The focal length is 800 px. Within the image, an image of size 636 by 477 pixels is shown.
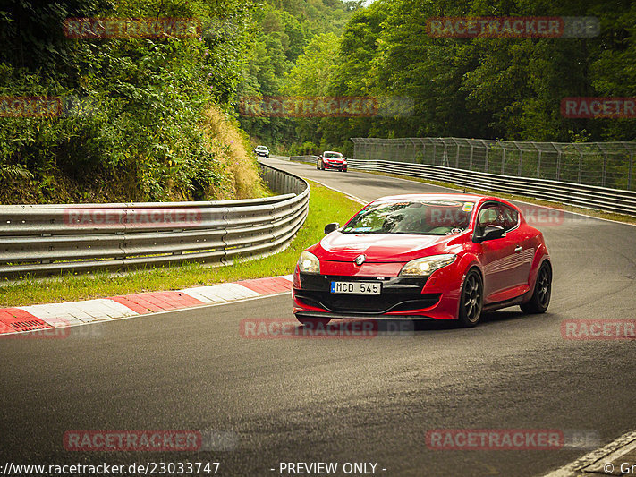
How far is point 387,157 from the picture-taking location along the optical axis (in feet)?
210

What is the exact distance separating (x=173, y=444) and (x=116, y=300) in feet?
20.1

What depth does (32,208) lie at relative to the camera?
35.1ft

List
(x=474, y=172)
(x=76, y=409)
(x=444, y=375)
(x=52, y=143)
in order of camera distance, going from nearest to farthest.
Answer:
(x=76, y=409)
(x=444, y=375)
(x=52, y=143)
(x=474, y=172)

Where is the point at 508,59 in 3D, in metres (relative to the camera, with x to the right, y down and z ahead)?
(13.02, -12.23, 54.18)

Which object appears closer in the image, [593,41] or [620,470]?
[620,470]

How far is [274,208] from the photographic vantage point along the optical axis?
633 inches

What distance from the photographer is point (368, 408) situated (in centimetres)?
536

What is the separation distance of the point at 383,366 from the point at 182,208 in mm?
6961

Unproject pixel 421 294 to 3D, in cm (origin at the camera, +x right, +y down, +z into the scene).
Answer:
(108, 58, 823)

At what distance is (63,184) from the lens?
1469 centimetres

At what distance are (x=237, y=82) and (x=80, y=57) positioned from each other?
11.2m

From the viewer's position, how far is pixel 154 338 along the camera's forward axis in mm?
8147

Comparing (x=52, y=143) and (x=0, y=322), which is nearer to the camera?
(x=0, y=322)

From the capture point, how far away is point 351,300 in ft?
27.5

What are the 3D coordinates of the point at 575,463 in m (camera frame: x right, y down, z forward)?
(1.43, 1.25, 4.40)

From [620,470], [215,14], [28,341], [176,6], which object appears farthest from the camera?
[215,14]

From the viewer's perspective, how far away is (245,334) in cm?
842

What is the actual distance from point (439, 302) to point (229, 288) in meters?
4.62

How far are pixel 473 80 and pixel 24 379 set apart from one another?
5312cm

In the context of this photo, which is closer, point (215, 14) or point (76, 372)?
point (76, 372)

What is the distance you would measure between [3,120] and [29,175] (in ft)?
3.69

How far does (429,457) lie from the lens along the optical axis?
4426 mm
